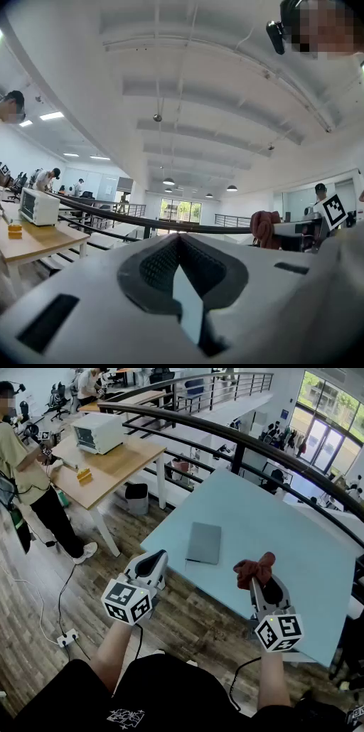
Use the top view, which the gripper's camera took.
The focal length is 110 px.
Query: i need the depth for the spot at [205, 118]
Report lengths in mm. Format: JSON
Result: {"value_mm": 2895}
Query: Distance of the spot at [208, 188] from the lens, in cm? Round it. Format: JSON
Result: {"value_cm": 678}
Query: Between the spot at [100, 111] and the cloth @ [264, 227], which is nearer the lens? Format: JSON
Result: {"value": "cloth @ [264, 227]"}
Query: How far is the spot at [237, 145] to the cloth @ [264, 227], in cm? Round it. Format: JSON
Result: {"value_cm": 424}
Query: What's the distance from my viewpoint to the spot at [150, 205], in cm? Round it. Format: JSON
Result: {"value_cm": 579}
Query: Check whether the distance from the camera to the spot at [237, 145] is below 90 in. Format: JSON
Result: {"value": false}
